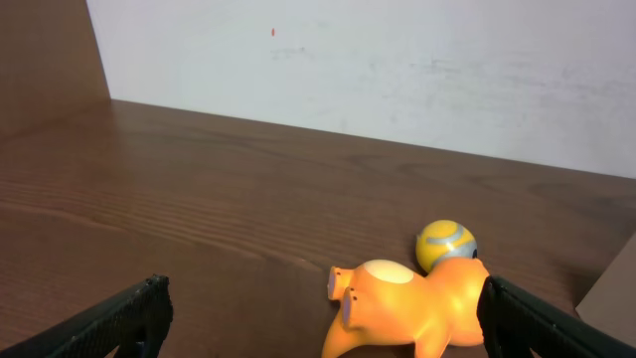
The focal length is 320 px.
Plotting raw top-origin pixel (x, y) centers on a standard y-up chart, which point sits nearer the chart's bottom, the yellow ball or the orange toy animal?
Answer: The yellow ball
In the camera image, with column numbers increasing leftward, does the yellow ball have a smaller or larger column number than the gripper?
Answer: Smaller
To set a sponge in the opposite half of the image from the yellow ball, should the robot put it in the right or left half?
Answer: Left
